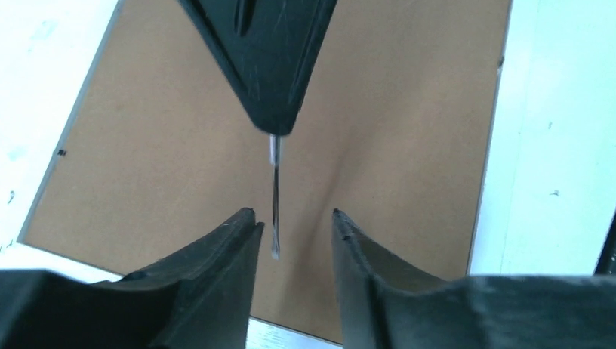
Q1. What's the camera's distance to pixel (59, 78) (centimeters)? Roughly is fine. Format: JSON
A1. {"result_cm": 29}

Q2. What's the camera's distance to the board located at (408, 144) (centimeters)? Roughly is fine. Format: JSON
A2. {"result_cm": 22}

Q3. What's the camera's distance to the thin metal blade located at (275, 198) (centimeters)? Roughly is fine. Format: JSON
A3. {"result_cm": 22}

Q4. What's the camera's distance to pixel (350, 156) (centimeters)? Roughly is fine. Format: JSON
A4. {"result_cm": 23}

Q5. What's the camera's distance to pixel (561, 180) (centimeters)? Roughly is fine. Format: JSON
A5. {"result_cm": 23}

